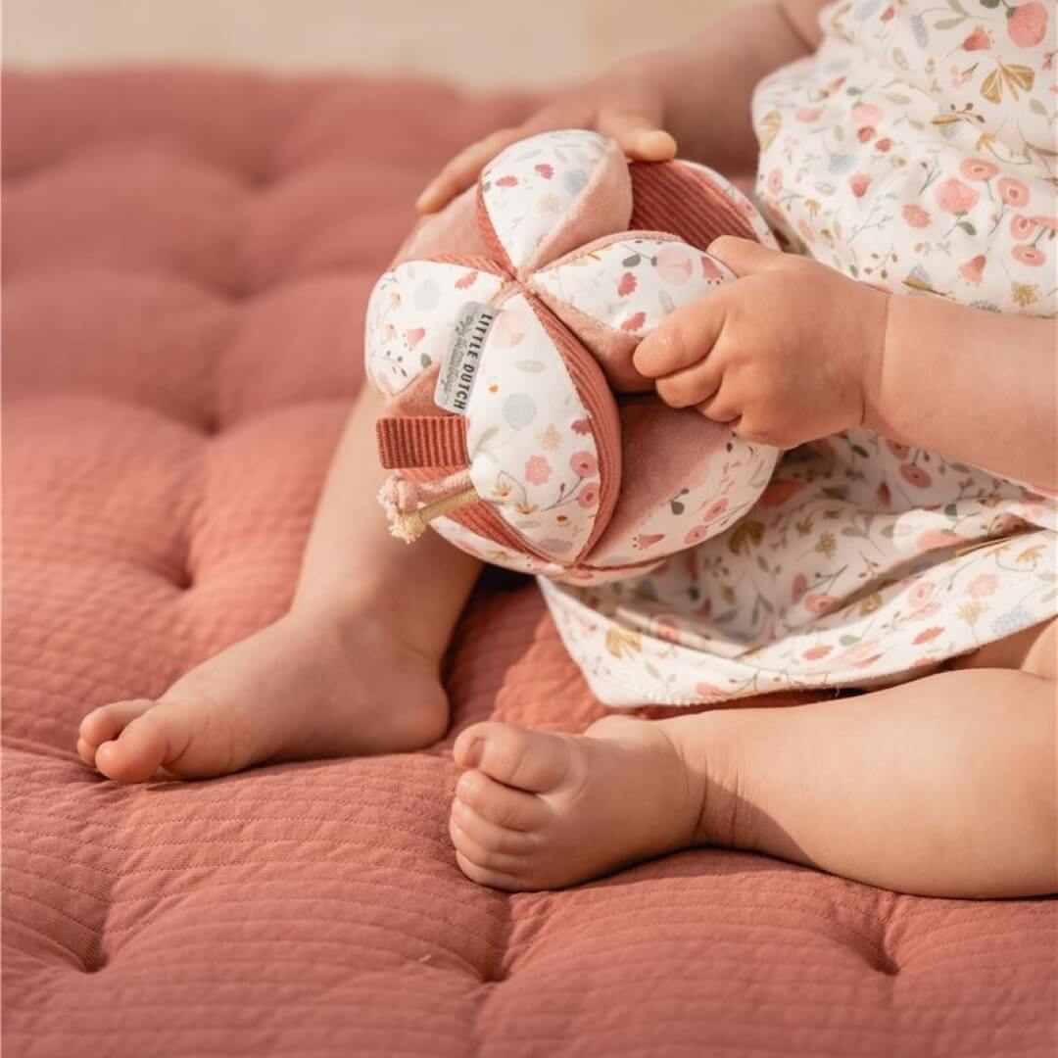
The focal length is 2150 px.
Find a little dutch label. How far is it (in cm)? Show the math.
Location: (463, 357)
Opposite edges: (447, 410), (480, 302)
Size in pixels = √((480 − 447)² + (410 − 302)²) = 113 px
Actual size ≈ 3.4 cm
Depth = focal length × actual size ÷ size in pixels = 2150 × 3.4 ÷ 113 = 64.7 cm
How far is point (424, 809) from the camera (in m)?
0.67
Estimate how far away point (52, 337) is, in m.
0.91
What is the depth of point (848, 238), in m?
0.70
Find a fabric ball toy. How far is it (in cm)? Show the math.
Location: (555, 365)
Opposite edges: (540, 571), (574, 130)
Size in pixels = √((574 − 540)² + (571 − 130)²) = 442 px
Actual size ≈ 13.5 cm
Depth = focal length × actual size ÷ size in pixels = 2150 × 13.5 ÷ 442 = 65.7 cm
